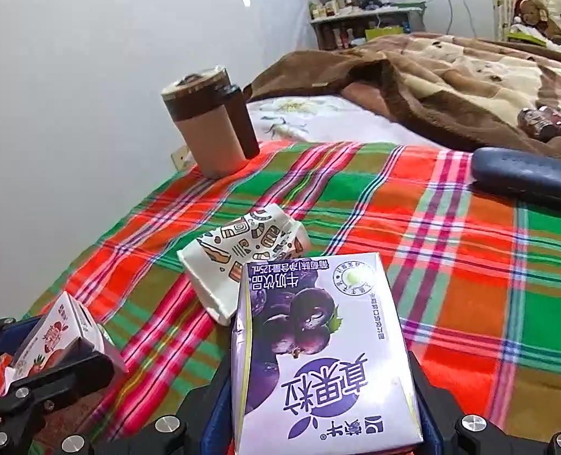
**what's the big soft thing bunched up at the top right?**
it's a brown and tan blanket.

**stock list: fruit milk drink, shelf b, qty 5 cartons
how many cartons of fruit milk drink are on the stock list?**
the list says 5 cartons.

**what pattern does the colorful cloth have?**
plaid

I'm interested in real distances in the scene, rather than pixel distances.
**Please determine how far apart the spot at pixel [354, 417] and the spot at pixel [203, 25] are.**
roughly 168.5 cm

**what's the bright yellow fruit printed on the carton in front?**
the fruit is dark purple, not yellow

**What is the distance between the spot at pixel [167, 65] and the purple blueberry milk carton @ [318, 356], measured point to point?**
roughly 147.6 cm

**The purple blueberry milk carton @ [318, 356] — depth?**
roughly 8.8 cm

